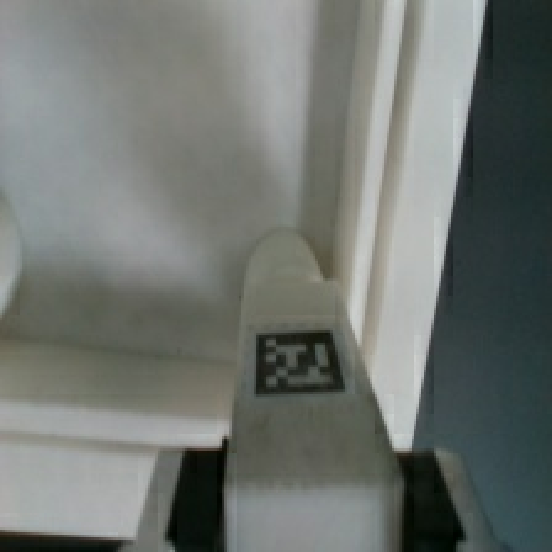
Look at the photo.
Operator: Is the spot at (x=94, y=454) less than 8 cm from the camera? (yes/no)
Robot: No
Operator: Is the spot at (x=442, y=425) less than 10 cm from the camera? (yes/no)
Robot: No
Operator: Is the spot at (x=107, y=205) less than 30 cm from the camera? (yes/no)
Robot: Yes
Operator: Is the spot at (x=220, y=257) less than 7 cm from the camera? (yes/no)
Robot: No
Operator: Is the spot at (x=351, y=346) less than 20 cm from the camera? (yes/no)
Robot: Yes
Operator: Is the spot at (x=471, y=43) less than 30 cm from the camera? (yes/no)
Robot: Yes
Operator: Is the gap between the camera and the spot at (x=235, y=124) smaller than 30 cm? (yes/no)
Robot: Yes
